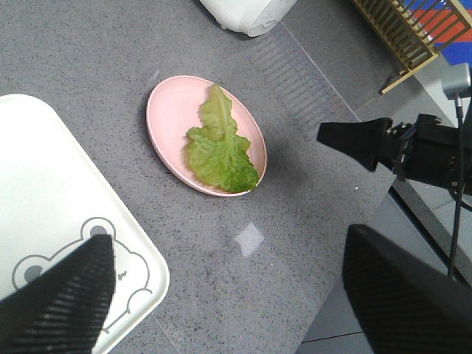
Is the arm lined up on the pink plate, give or take 3 cm?
Answer:
No.
Given the gripper's current pointing direction, how far ahead of the fingertips is the pink plate? Reply in plain English.
Answer:
Ignoring sideways offset, the pink plate is ahead of the fingertips along the tool axis by 42.9 cm.
